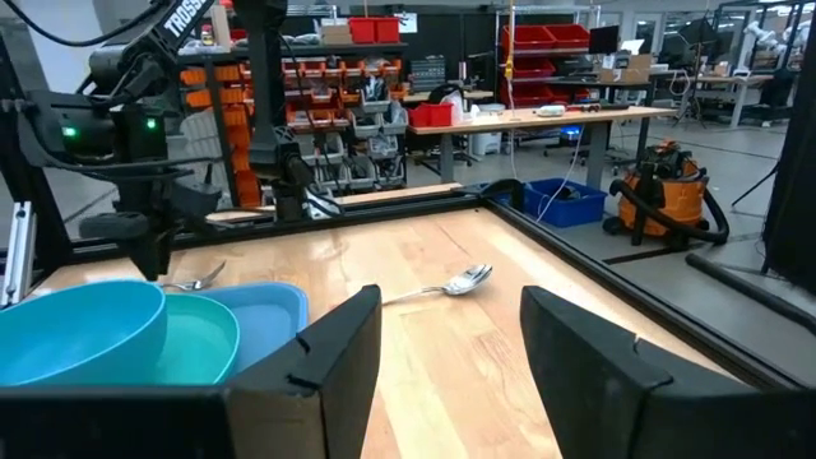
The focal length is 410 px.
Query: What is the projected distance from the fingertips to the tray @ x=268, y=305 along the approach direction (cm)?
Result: Approximately 33.7 centimetres.
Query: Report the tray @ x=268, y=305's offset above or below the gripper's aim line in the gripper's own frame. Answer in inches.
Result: The gripper should go 7.9 inches down.
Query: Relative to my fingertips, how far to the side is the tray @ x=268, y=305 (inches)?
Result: Something like 7.2 inches to the left.
